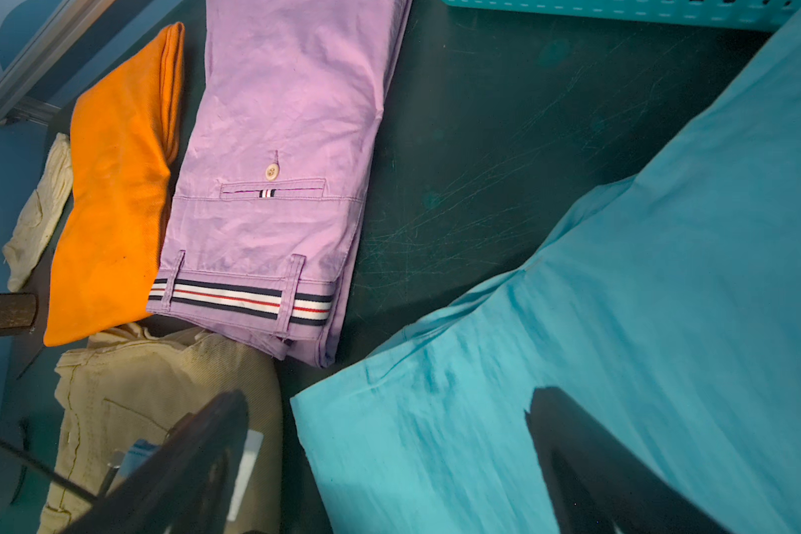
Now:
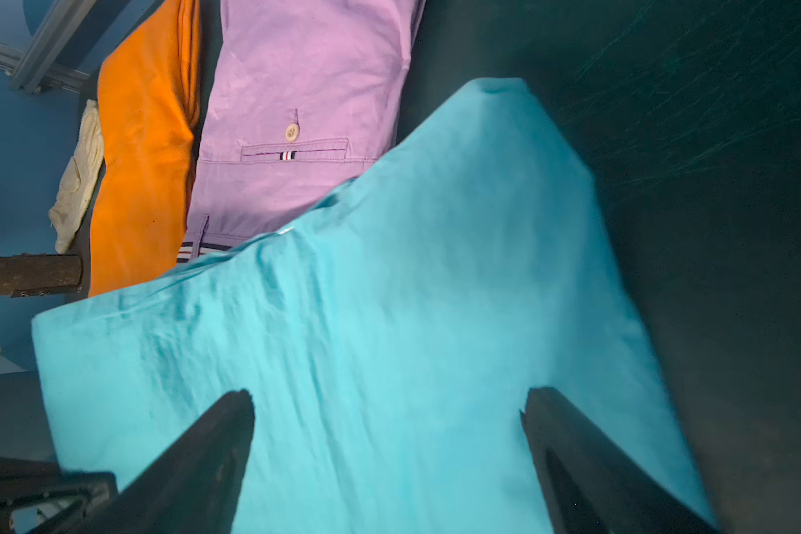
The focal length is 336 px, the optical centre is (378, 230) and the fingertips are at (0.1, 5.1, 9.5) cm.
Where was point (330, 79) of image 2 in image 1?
[310, 124]
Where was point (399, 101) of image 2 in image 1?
[373, 146]
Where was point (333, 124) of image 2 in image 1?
[312, 165]
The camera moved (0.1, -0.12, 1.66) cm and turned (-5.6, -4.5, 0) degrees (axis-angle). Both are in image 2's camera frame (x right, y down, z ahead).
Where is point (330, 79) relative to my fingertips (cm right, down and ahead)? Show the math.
In image 1: (310, 124)
Lens distortion: small, but non-square pixels can throw off triangulation
Estimated depth: about 24.6 cm
Right of the camera: about -3.5 cm
Down from the camera: about -10.3 cm
From the fingertips = (right, down, depth) - fingertips = (-3.5, -10.3, 24.6) - (0.1, 5.1, 9.5) = (-3.6, -15.4, 15.1) cm
Would closing now pinch that exact spot? no
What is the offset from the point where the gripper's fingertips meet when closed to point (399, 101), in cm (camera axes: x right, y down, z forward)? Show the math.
In image 1: (373, 146)
Lens distortion: small, but non-square pixels can throw off triangulation
Estimated depth: about 22.4 cm
Right of the camera: about 1.4 cm
Down from the camera: about -8.0 cm
From the fingertips = (right, down, depth) - fingertips = (1.4, -8.0, 22.4) - (0.1, 5.1, 9.5) = (1.3, -13.1, 12.9) cm
Would closing now pinch that exact spot? no
